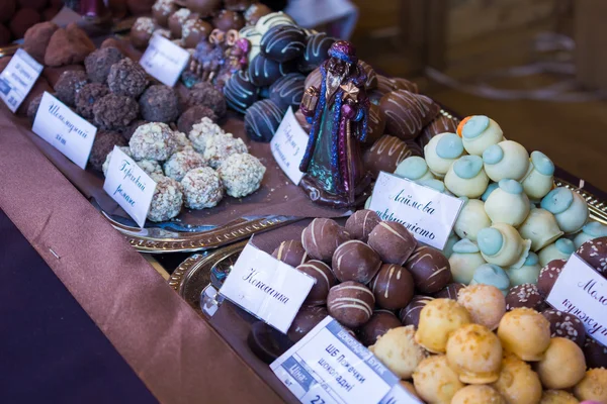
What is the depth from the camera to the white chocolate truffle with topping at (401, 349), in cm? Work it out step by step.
Edges: (378, 337), (414, 371)
Actual span across the view ≈ 3.0 cm
Span in the image = √((414 − 378)² + (371 − 337)²) = 50 px
Focal length ≈ 860 px
Distance from the camera = focal length × actual span ÷ span in the image = 860 × 3.0 ÷ 50 = 51.6 cm
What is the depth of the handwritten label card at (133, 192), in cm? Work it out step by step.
Edges: (114, 146), (142, 227)
Actual span across the view ≈ 7.3 cm
Span in the image = √((142 − 114)² + (227 − 146)²) = 86 px
Distance from the camera = focal length × actual span ÷ span in the image = 860 × 7.3 ÷ 86 = 73.0 cm
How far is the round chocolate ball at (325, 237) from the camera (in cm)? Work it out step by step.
Edges: (337, 222), (307, 255)
Actual span across the view ≈ 3.1 cm
Span in the image = √((337 − 307)² + (255 − 222)²) = 45 px
Distance from the camera = focal length × actual span ÷ span in the image = 860 × 3.1 ÷ 45 = 59.2 cm
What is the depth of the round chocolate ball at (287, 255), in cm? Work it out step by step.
Edges: (278, 246), (306, 259)
Actual span across the view ≈ 2.2 cm
Span in the image = √((306 − 278)² + (259 − 246)²) = 31 px
Distance from the camera = focal length × actual span ÷ span in the image = 860 × 2.2 ÷ 31 = 61.0 cm
